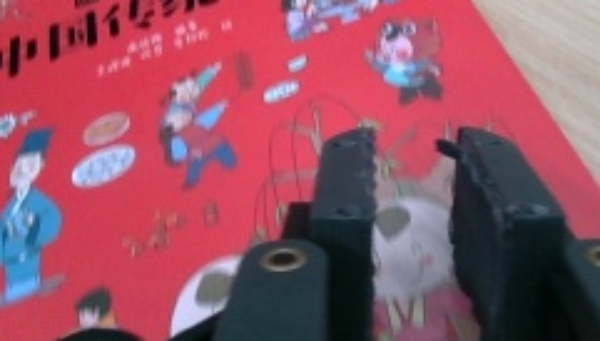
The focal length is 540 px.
Measured from the camera, the closer of the red picture book at <93, 68> and the spot at <384, 53> is the spot at <384, 53>.
Of the spot at <255, 197> and the spot at <115, 73>, the more remote from the camera is the spot at <115, 73>.
Of the spot at <217, 153> and the spot at <362, 153>, the one nearer the lens is the spot at <362, 153>.
As the crow flies, the red picture book at <93, 68> to the spot at <63, 272> is 6 cm.
The Euclidean distance from the spot at <217, 153> to the spot at <255, 197> measures 2 cm.
From the camera's viewpoint, the farther of the spot at <63, 272> and the spot at <407, 257> is the spot at <63, 272>.
The straight-line distance between the spot at <384, 53> and the spot at <115, 73> is 8 cm.
A straight line from the spot at <407, 257> to the spot at <362, 153> would be 4 cm long.
